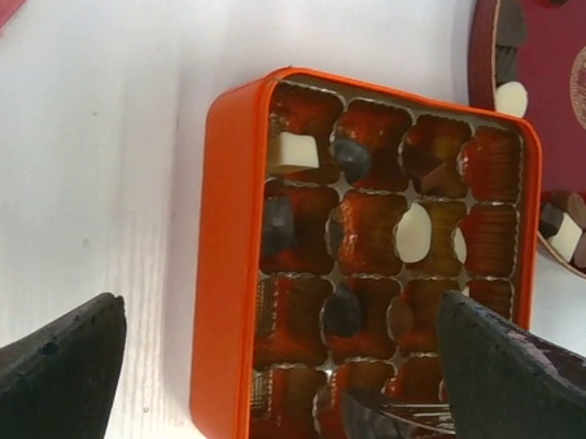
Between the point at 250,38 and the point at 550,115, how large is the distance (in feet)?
0.799

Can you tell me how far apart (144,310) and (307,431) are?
0.323 ft

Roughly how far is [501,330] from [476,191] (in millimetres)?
232

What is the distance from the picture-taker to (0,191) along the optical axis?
0.234 metres

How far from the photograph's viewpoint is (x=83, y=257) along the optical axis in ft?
0.827

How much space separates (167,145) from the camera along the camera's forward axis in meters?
0.271

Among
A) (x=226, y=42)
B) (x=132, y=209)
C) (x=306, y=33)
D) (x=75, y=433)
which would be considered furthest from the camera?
(x=306, y=33)

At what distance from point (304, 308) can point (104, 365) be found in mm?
156

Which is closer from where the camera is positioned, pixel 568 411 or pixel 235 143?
pixel 568 411

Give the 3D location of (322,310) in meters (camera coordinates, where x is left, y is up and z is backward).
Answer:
(-0.014, -0.044, -0.273)

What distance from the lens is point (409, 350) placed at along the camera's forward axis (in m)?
0.305

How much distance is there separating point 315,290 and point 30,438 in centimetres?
19.1

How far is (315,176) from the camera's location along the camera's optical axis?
276 mm

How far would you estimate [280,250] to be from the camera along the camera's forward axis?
0.276 metres

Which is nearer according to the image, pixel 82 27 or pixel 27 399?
pixel 27 399

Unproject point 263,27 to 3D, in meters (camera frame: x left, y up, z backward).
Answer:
(0.016, 0.101, -0.296)

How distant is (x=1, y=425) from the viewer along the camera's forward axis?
0.269 feet

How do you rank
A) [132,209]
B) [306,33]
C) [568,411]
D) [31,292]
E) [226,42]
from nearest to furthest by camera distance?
1. [568,411]
2. [31,292]
3. [132,209]
4. [226,42]
5. [306,33]

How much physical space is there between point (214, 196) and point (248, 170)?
3.6 cm

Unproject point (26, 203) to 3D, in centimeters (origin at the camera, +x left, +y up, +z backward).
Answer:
(11.5, 0.7, -24.0)

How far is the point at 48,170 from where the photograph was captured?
0.800 feet

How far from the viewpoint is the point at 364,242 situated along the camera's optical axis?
29.6cm
